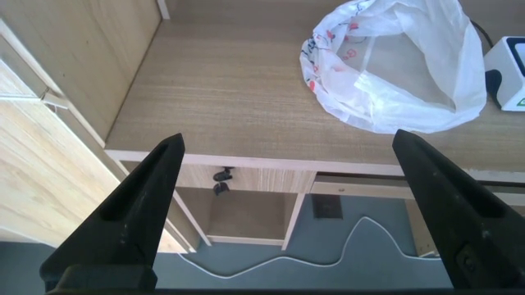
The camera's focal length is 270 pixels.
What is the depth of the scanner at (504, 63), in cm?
44.6
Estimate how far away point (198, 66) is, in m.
0.482
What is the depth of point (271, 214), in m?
0.937
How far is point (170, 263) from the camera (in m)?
0.971
